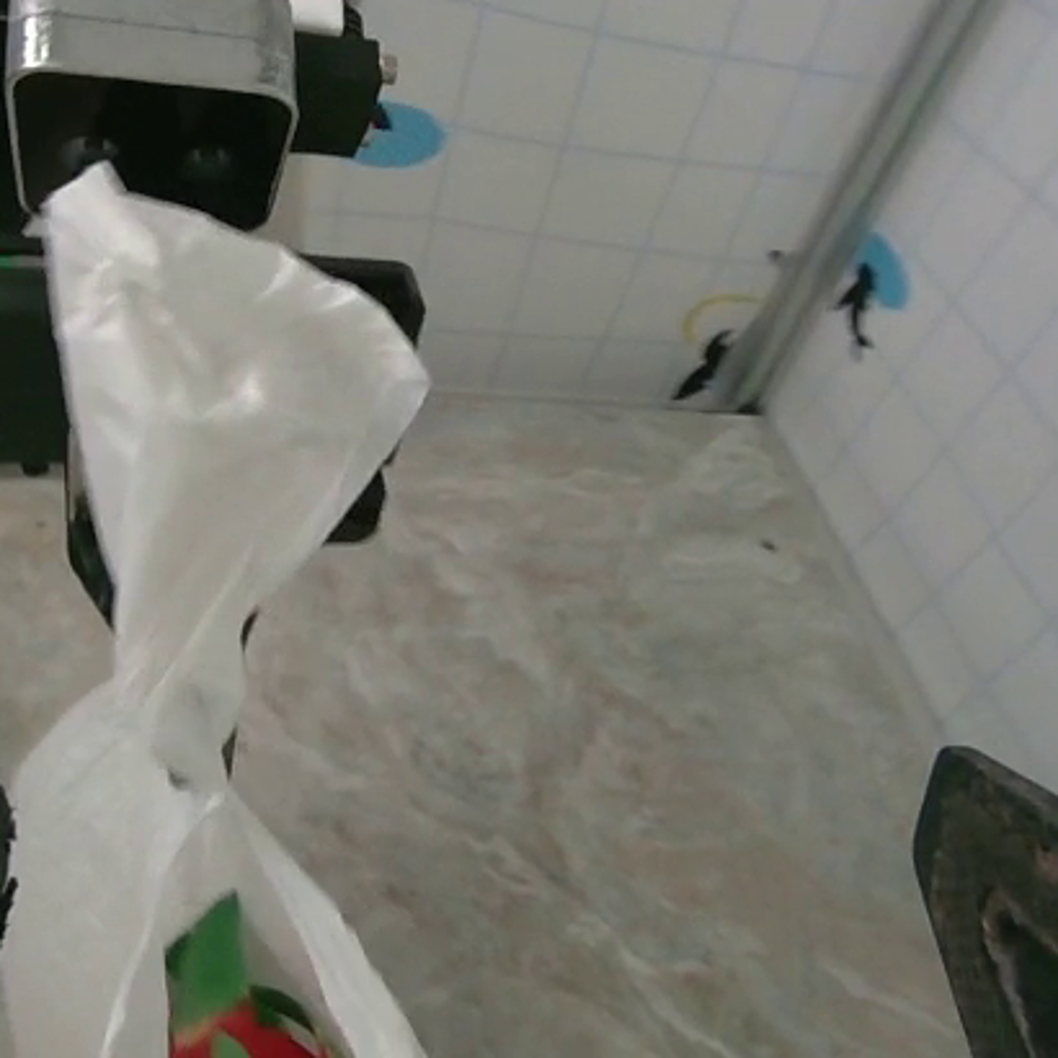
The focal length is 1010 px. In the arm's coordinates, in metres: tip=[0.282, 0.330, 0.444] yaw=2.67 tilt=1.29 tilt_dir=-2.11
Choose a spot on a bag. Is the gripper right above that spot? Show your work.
Bag: pixel (241, 388)
Spot straight below the gripper: below the picture
Error right in the picture ≈ -0.028 m
Error up in the picture ≈ 0.037 m
Picture right, in the arm's axes = (cos(yaw), sin(yaw)) = (cos(2.67), sin(2.67)) = (-0.891, 0.454)
Picture up, in the arm's axes = (-sin(yaw), cos(yaw)) = (-0.454, -0.891)
Move = error right × picture right + error up × picture up = -0.028 × (-0.891, 0.454) + 0.037 × (-0.454, -0.891) = (0.008, -0.046) m
Target = tip + move = (0.282, 0.330) + (0.008, -0.046) = (0.290, 0.284) m
Length of the move = √(0.008² + (-0.046)²) = 0.047 m
Lined up (within 0.02 m)? 0.047 ≥ 0.02, so no
